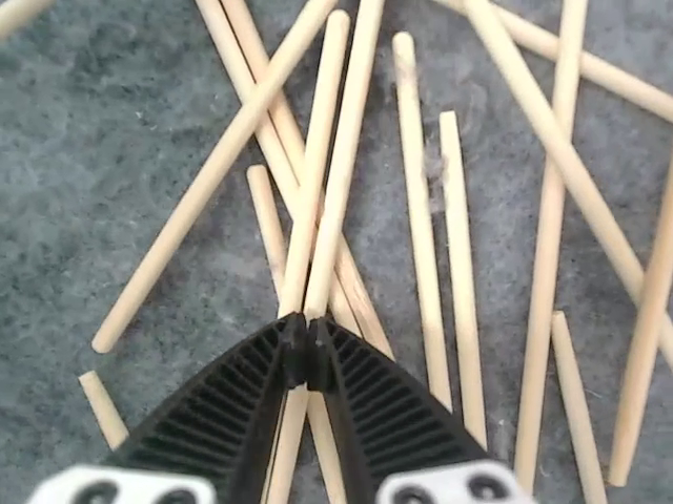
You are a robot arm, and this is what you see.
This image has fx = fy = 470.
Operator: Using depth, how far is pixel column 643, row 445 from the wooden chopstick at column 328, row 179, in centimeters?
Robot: 12.1
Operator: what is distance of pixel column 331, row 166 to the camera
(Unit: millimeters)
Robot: 130
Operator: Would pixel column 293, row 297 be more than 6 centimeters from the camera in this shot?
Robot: yes
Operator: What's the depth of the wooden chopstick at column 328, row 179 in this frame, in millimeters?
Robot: 131
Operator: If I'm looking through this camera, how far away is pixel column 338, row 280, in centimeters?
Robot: 13.1
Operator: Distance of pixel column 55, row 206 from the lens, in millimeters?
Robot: 133
